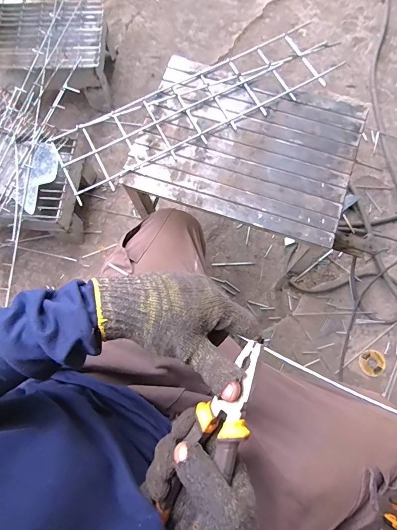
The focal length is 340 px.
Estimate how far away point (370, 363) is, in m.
0.846
